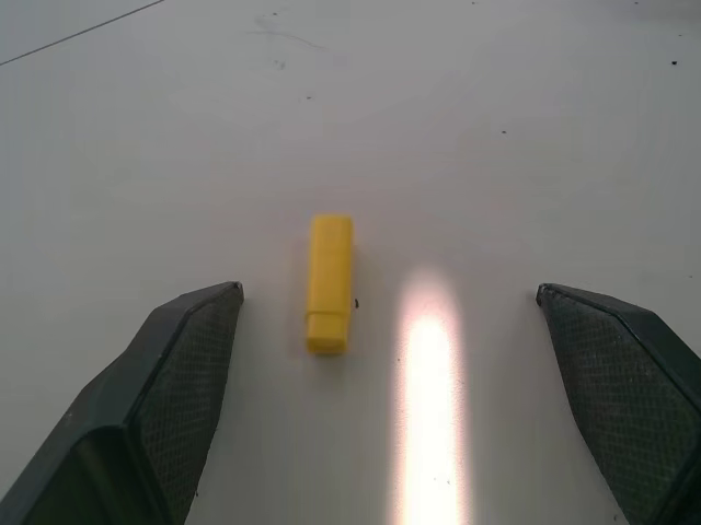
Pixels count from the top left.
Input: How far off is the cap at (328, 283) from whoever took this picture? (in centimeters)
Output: 9.8
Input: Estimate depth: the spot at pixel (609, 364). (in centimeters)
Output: 7.4
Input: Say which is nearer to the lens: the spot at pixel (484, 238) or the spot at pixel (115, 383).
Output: spot at pixel (115, 383)
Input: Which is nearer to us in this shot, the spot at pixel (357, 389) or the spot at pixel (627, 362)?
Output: spot at pixel (627, 362)
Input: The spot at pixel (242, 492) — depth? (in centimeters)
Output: 8.4
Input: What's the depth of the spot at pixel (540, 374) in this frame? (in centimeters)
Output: 9.8
